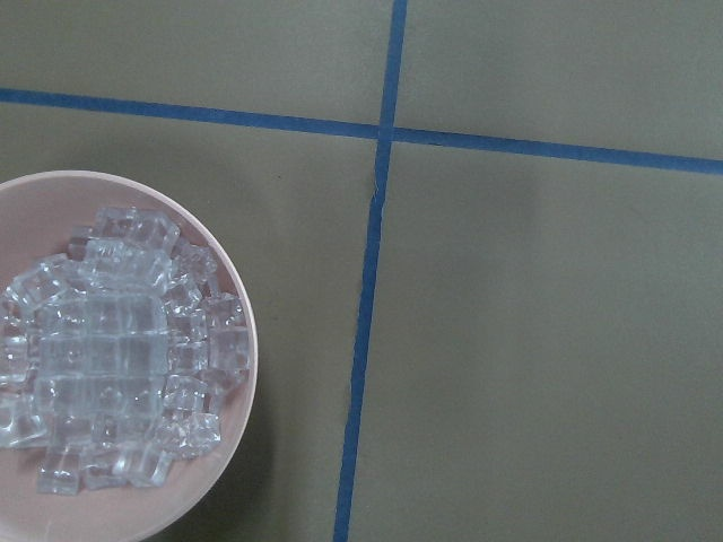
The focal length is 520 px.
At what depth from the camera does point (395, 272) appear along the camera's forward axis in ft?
1.209

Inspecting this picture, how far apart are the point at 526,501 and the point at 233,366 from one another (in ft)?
0.727

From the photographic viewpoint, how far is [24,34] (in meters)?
0.380

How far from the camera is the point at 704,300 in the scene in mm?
364

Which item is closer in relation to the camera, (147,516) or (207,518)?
(147,516)

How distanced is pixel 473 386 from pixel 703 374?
0.524 ft

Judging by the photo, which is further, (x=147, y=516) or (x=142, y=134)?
(x=142, y=134)

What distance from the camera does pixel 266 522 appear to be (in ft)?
1.190

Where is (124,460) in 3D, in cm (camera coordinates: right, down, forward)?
(-14.4, 11.5, 31.4)

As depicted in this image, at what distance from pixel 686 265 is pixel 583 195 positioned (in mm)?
87

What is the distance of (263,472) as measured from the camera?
364mm

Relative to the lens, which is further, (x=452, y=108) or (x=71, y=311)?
(x=452, y=108)

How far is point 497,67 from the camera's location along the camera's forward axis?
0.373 metres

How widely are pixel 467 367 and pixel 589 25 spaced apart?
259 mm

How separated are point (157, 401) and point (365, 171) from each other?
0.666 ft

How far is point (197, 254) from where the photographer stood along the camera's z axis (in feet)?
1.050

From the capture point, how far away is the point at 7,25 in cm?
38.1

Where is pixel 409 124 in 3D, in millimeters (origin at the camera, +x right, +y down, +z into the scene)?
(33, -103, 372)

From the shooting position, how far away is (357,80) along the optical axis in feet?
1.228

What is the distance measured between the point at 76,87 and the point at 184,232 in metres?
0.163

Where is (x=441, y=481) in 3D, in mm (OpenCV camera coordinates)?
(54, 147, 362)
